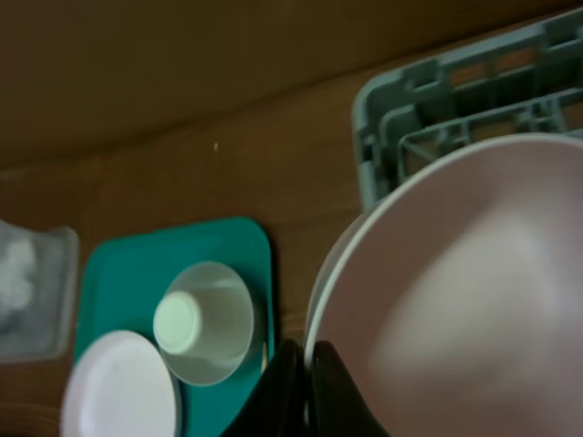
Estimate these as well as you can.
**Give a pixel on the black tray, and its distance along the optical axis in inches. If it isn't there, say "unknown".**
unknown

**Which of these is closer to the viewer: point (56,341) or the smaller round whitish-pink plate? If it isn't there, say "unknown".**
the smaller round whitish-pink plate

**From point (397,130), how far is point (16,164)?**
roughly 27.1 inches

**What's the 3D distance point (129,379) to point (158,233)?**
roughly 7.0 inches

